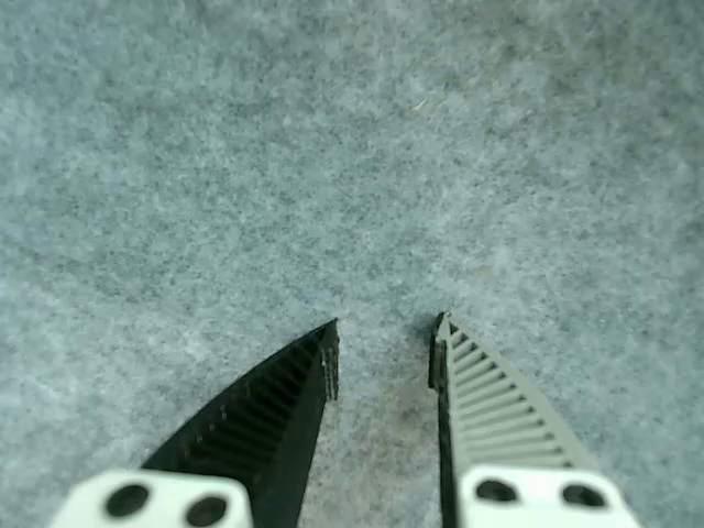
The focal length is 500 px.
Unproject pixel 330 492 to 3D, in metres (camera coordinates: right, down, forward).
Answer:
(-0.005, 0.061, 0.131)

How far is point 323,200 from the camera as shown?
0.397ft

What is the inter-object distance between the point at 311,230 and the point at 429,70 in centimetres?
4.7

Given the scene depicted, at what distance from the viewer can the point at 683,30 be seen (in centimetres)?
12.1

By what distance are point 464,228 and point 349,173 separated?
1.26 inches

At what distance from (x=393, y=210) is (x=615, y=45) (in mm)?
66

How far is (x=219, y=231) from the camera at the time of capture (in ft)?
0.39

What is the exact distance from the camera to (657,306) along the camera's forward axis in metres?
0.13

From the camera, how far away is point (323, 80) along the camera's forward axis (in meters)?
0.12

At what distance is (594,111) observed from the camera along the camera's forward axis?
12.2cm

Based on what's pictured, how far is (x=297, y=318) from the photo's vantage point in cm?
12.4

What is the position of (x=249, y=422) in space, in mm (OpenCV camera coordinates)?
(-18, 30, 93)

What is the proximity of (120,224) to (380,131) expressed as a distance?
2.59 inches

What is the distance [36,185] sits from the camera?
116 millimetres

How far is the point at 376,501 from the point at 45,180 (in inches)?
4.50

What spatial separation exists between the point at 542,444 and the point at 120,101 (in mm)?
112

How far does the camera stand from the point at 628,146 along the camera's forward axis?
0.406ft

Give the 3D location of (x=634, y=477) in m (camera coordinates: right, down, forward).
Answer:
(0.078, 0.059, 0.136)
